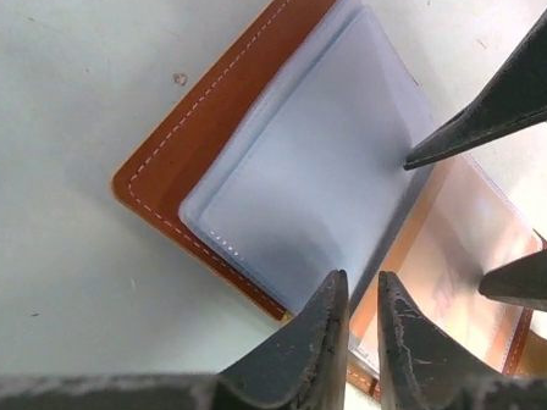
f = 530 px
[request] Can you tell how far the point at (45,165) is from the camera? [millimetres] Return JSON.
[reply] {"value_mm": 142}
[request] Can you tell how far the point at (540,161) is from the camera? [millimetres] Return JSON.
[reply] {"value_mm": 235}
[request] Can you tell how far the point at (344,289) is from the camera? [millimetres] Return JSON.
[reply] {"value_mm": 128}
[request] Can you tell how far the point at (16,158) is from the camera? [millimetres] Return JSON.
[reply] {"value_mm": 139}
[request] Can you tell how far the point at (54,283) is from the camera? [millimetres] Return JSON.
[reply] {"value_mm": 137}
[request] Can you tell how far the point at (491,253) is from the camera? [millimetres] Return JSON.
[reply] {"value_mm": 198}
